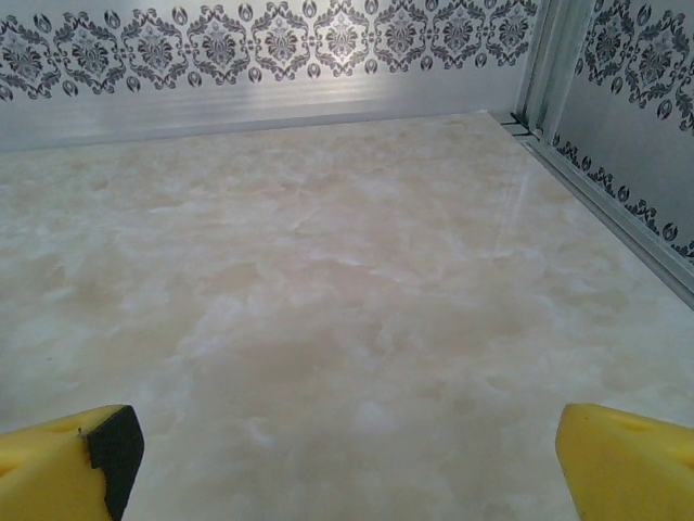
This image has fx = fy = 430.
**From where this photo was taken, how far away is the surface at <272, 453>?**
Maybe 179 millimetres.

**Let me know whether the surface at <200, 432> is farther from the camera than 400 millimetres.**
No

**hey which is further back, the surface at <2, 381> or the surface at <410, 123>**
The surface at <410, 123> sits farther back.

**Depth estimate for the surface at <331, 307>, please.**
Maybe 242 millimetres.

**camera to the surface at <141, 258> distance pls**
That's 279 millimetres.

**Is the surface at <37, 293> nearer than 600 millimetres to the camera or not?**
Yes

